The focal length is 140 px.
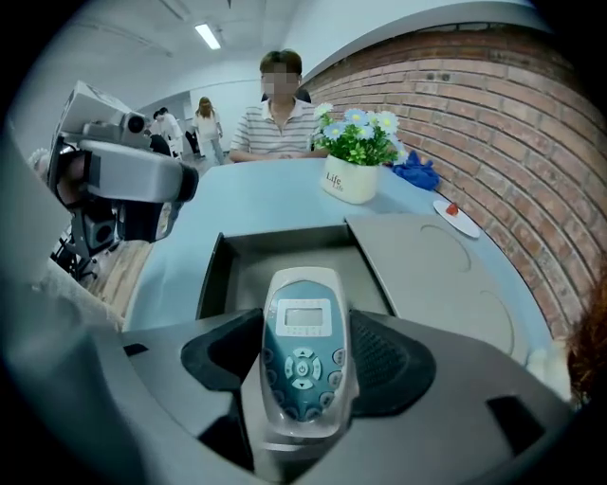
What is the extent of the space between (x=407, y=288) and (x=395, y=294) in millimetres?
14

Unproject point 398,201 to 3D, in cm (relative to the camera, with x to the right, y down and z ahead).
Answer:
(23.0, -9.9, 31.0)

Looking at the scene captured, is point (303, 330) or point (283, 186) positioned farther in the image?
point (283, 186)

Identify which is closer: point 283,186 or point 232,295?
point 232,295

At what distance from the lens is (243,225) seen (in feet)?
0.715

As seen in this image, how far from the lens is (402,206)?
0.950ft

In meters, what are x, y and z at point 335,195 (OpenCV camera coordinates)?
(0.063, -0.097, 0.289)

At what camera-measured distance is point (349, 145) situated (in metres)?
0.205

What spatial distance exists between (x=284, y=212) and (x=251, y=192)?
11.4cm

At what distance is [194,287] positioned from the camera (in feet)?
0.452

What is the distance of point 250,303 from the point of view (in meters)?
0.127

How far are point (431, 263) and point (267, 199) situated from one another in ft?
0.925

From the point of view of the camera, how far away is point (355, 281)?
149 millimetres

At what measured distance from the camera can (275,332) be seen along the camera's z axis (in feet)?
0.260

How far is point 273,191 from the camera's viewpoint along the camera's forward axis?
1.000 feet

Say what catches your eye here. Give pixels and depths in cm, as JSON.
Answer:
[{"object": "open grey container", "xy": [213, 276], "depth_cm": 11.2}, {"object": "white remote control", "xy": [302, 365], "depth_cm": 6.7}]

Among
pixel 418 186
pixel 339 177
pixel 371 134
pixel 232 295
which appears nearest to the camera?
pixel 232 295

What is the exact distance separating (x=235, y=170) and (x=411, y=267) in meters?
0.512
